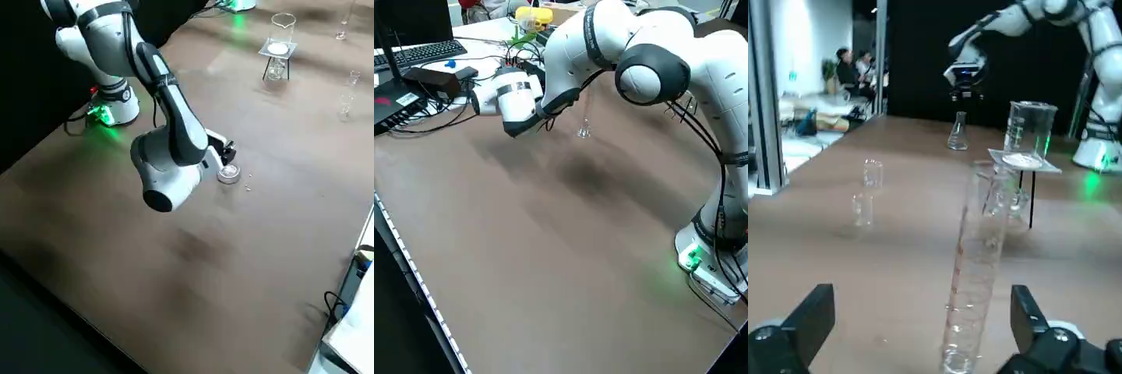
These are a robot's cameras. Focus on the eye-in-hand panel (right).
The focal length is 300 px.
1. Based on this photo, what's the distance between the measuring cylinder @ x=973, y=273 and the flask @ x=957, y=135 (centimetres)?
Approximately 107.7 cm
2. Based on this photo, what's the distance between the surface at x=929, y=249 and the surface at x=1024, y=113 (centimetres)?
Approximately 31.6 cm
3. Based on this photo, what's the distance between the surface at x=807, y=106 and the surface at x=903, y=198 (centimetres)?
Approximately 77.7 cm
4. Based on this photo, what's the distance between the surface at x=1022, y=321 and the surface at x=806, y=249 (centimetres)?
Approximately 44.6 cm
5. What distance is the surface at x=1024, y=113 from the camera at (centimetres)?
Approximately 58.6 cm
6. What's the range from the camera to the measuring cylinder @ x=973, y=273 (centimetres)?
Approximately 20.8 cm
7. In this picture, how far from the camera is the flask @ x=957, y=135 (centimetres)?
Approximately 124.8 cm
